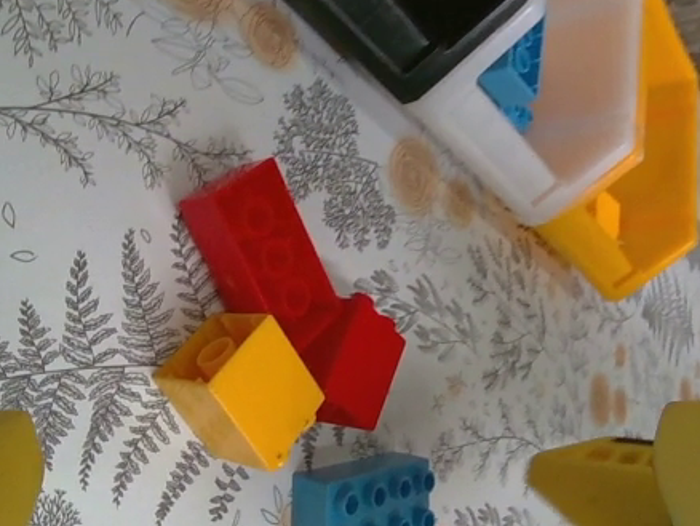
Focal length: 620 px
Can I get the width of the yellow lego at (238, 381)? -> 0.041 metres
Which of the two, the yellow lego at (238, 381) or the blue brick at (363, 509), is further from the camera? -> The blue brick
